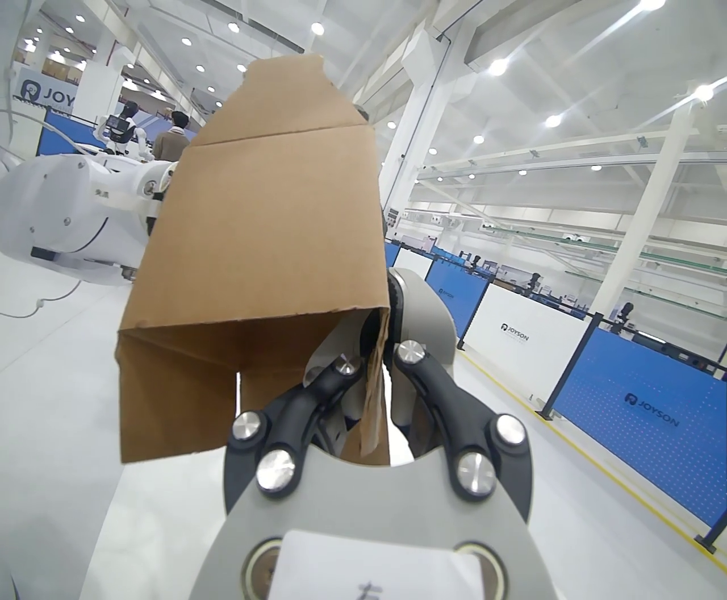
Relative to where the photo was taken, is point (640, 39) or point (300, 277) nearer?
point (300, 277)

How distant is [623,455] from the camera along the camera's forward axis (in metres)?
2.286

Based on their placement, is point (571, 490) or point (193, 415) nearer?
point (193, 415)

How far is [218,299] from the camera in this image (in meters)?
0.075

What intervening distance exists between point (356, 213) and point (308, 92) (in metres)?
0.076

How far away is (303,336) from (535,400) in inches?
146.62

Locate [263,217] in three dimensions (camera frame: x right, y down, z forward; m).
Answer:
(-0.037, -0.023, 0.086)

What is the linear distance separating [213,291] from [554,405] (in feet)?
12.033

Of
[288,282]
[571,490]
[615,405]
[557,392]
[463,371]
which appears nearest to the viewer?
[288,282]

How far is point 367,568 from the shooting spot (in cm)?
4.3

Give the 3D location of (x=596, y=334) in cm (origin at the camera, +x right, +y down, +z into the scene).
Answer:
(219.5, 47.2, 273.5)

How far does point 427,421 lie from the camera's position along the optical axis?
79mm

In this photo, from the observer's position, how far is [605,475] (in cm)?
223.2

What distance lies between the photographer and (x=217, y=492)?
0.334 meters

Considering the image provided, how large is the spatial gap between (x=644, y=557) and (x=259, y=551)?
8.492 feet

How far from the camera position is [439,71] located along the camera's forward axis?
13.455ft

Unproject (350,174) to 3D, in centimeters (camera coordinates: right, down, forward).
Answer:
(-0.9, -3.9, 9.3)

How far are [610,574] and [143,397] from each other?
2227 millimetres

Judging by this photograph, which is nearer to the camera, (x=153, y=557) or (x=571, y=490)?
(x=153, y=557)

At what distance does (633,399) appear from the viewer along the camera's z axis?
2.341 meters

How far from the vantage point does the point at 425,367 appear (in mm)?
85

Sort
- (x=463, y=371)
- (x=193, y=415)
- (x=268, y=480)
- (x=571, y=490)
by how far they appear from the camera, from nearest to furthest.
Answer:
(x=268, y=480) → (x=193, y=415) → (x=571, y=490) → (x=463, y=371)

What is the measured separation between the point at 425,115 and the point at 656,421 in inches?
186.47
